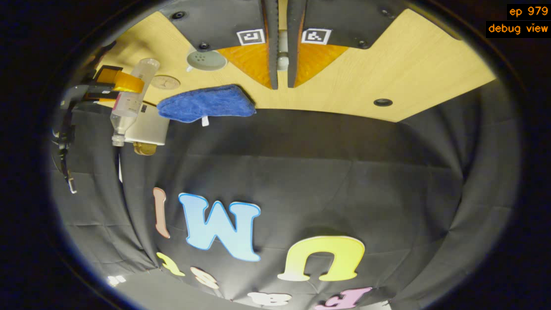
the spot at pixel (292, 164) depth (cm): 53.1
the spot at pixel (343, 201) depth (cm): 49.4
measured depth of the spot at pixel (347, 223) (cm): 47.9
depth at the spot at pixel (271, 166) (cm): 54.0
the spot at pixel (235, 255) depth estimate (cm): 55.3
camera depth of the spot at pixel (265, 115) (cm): 55.9
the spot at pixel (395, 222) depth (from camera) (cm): 41.9
